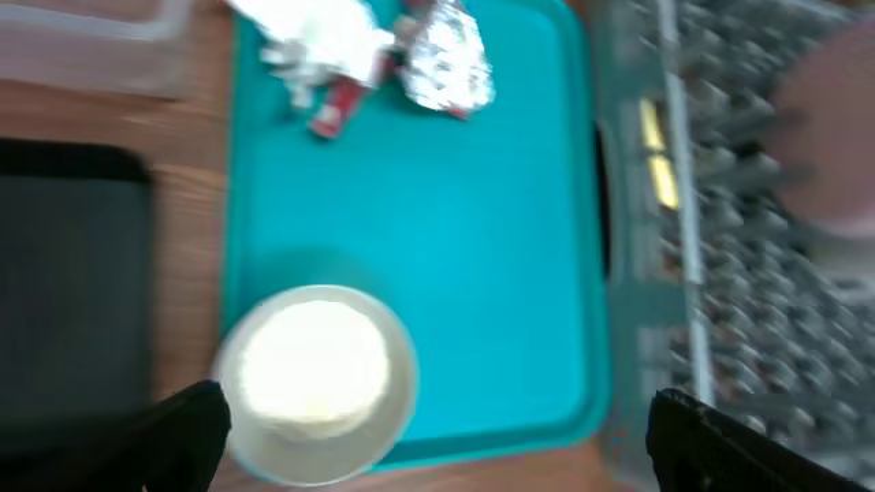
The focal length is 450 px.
left or right of the jaws: the shallow black tray at (x=69, y=286)
Answer in JSON.
Answer: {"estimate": "left"}
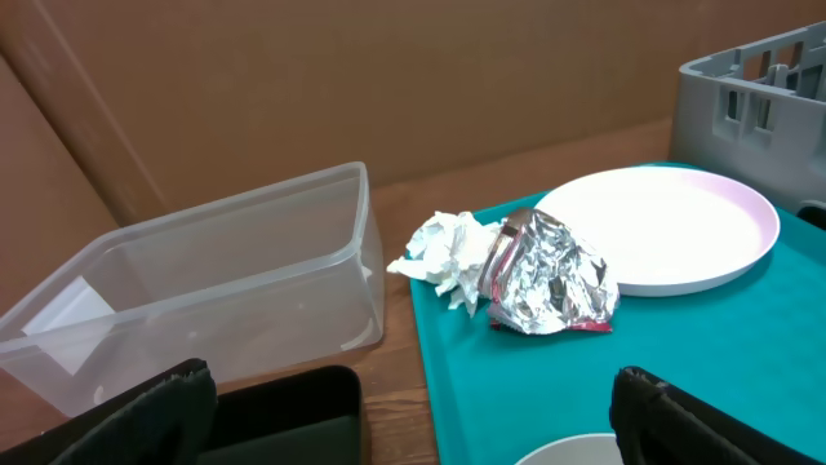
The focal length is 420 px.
left or right of the jaws: the foil wrapper at (x=549, y=279)
Answer in JSON.
Answer: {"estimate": "right"}
